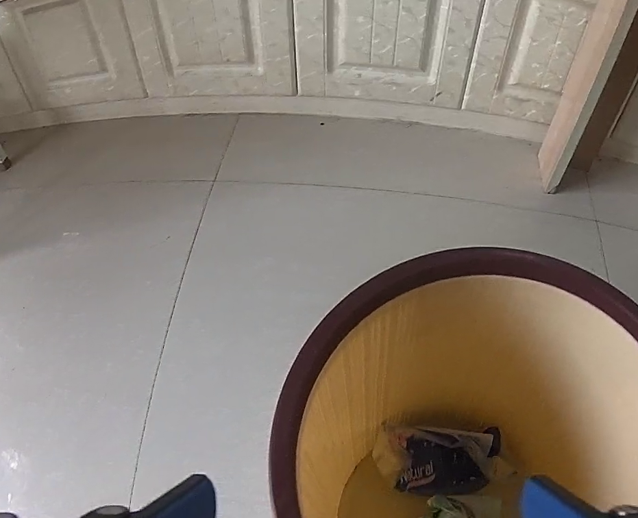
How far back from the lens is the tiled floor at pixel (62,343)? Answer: 83.0 cm.
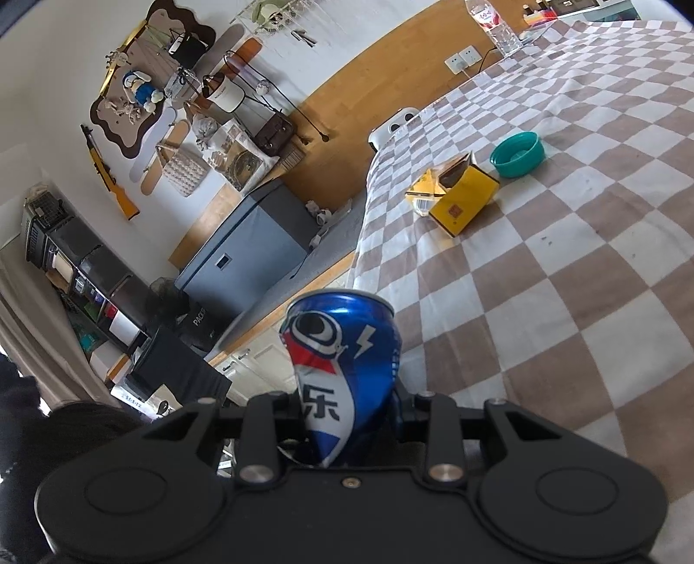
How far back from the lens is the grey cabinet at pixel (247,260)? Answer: 143.9 cm.
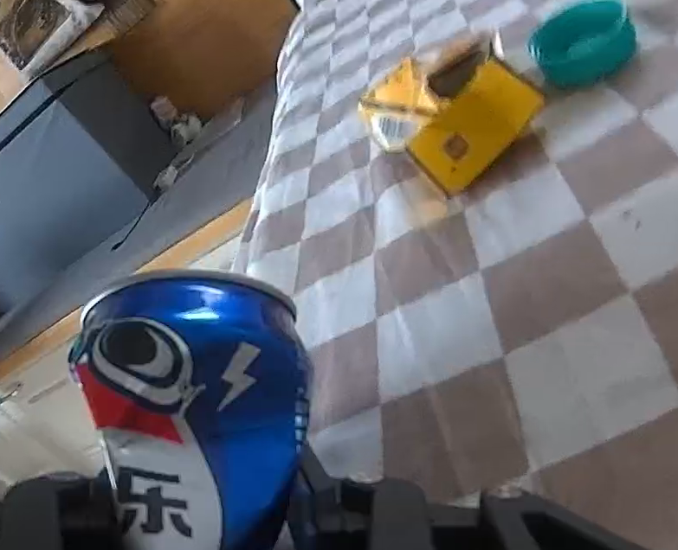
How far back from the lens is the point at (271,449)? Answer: 10.5 cm.
